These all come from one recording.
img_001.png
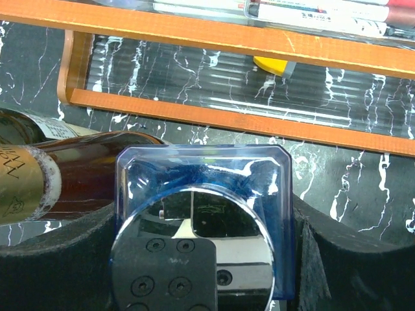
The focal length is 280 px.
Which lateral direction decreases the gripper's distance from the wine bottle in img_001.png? Left.
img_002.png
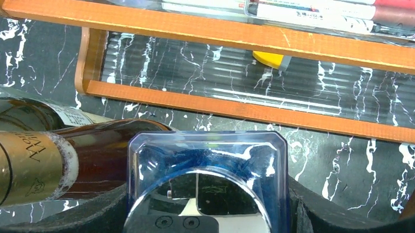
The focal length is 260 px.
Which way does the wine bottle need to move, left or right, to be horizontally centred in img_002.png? Right.
